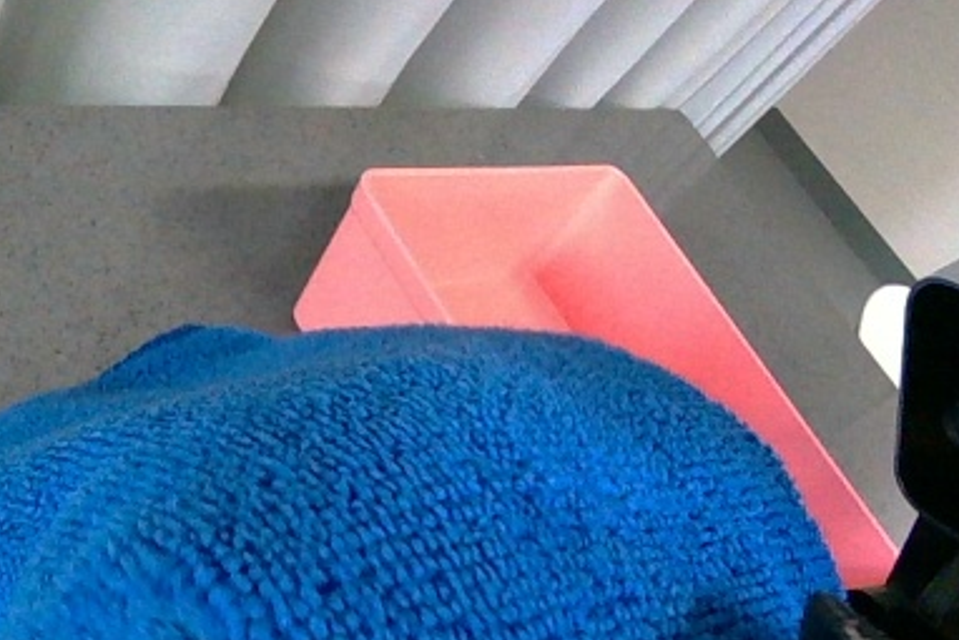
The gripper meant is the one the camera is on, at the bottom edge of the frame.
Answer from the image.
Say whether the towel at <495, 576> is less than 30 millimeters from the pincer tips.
Yes.
